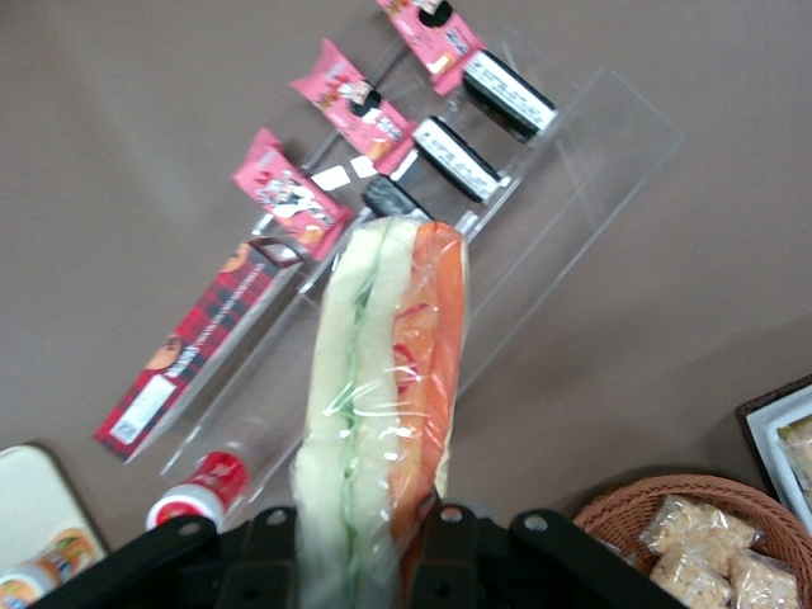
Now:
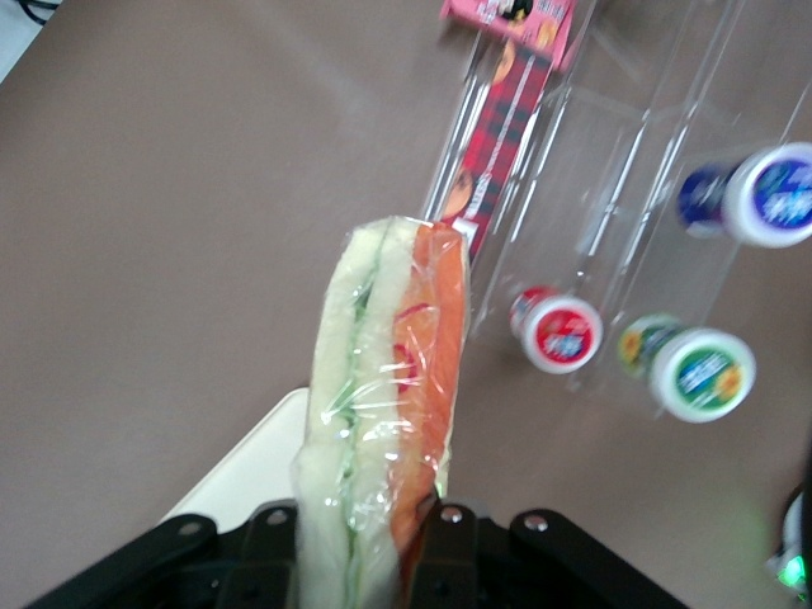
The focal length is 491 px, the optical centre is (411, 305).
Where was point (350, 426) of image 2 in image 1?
moved
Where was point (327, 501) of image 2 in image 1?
moved
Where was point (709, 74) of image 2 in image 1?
[475, 308]
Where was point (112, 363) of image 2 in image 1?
out of view
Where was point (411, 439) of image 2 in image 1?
moved
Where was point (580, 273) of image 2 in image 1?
hidden
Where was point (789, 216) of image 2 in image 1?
hidden
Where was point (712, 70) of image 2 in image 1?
[479, 305]
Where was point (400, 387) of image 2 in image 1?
moved
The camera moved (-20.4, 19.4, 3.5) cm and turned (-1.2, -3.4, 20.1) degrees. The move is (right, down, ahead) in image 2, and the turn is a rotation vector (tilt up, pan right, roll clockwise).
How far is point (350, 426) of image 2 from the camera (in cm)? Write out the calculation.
In image 1: it moved, so can't triangulate
Depth by eye ≈ 13.1 cm
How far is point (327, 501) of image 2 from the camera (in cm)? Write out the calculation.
In image 1: it moved, so can't triangulate
Depth by eye ≈ 11.8 cm
